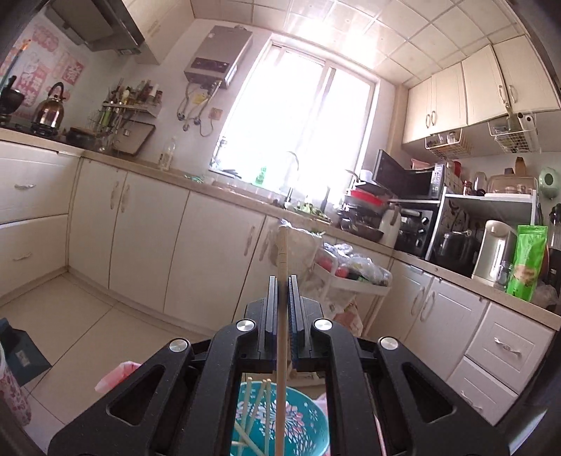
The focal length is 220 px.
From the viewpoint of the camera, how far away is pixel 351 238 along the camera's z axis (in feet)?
3.447

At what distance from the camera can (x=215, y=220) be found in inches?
38.07

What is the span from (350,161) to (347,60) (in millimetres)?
1012

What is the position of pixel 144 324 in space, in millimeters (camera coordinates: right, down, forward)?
(-717, 517, 905)

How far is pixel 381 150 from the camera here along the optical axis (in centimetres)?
133.5

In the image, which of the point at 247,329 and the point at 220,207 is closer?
the point at 247,329

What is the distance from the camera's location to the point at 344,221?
1.194m

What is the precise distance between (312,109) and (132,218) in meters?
1.551

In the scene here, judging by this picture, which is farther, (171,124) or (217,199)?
(171,124)

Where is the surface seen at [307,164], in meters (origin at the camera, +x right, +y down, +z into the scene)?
(0.224, -0.503, 1.645)

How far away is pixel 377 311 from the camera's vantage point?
0.913 meters

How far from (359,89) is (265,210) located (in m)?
1.627

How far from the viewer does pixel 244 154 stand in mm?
1546

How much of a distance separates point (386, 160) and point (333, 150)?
47.0 cm

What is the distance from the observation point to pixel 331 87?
63.24 inches

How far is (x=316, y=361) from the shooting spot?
0.067 meters

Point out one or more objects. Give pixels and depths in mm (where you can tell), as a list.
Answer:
- wooden chopstick (281, 302)
- cluttered counter (456, 246): 857 mm
- blue perforated basket (302, 431)

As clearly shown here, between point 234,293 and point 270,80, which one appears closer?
point 234,293
